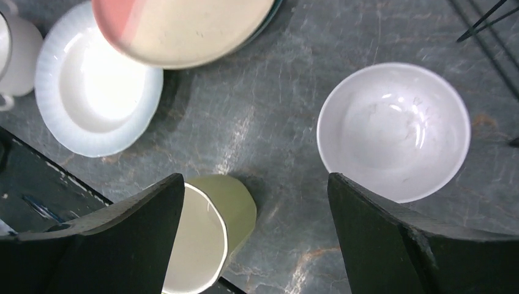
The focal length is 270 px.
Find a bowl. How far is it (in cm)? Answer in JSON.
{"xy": [393, 122], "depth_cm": 24.6}
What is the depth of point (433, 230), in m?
0.068
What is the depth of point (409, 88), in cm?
22.8
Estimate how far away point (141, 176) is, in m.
0.330
